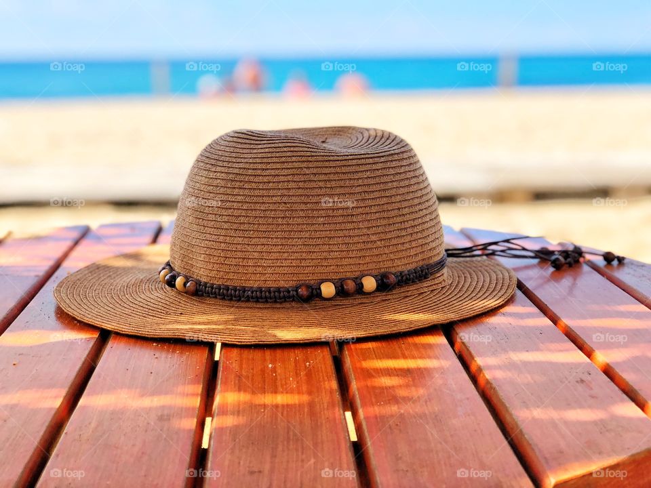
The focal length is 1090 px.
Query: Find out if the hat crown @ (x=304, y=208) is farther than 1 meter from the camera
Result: No
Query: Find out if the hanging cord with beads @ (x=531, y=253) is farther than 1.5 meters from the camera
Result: No
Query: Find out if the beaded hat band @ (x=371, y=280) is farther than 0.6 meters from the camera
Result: Yes
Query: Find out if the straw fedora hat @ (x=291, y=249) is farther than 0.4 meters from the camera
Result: Yes
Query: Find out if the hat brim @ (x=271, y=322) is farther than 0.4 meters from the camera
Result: Yes
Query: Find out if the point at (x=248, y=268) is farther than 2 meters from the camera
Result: No
